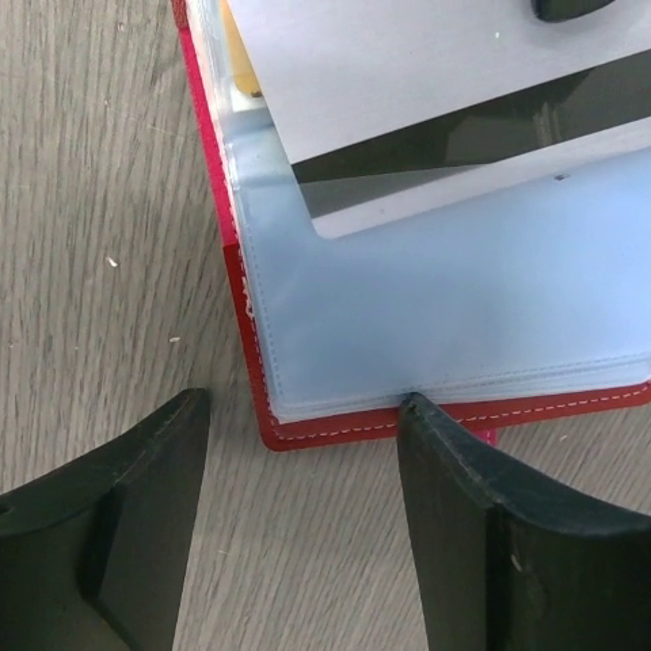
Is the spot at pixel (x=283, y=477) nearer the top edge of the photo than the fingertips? No.
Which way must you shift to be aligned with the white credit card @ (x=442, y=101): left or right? Right.
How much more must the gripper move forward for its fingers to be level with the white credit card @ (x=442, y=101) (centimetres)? 1.9 cm.
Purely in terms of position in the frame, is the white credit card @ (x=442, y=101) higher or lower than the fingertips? Higher.
